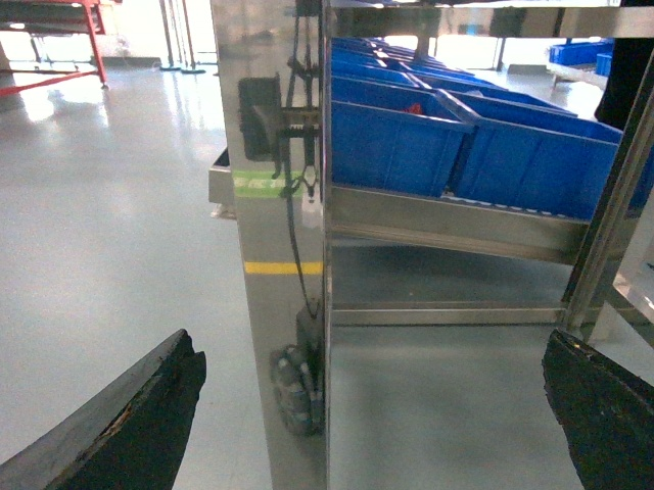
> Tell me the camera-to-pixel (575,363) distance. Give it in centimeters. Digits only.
8.7
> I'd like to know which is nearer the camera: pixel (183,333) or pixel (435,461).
pixel (183,333)
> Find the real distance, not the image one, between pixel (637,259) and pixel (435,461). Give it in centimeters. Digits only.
52.0
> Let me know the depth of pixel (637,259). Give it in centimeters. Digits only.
75.4
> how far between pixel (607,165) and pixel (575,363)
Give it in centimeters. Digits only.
93.8
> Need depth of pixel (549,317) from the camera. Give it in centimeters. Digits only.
93.4
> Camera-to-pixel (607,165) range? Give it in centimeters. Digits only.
84.6
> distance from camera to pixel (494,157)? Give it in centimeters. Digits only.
84.0
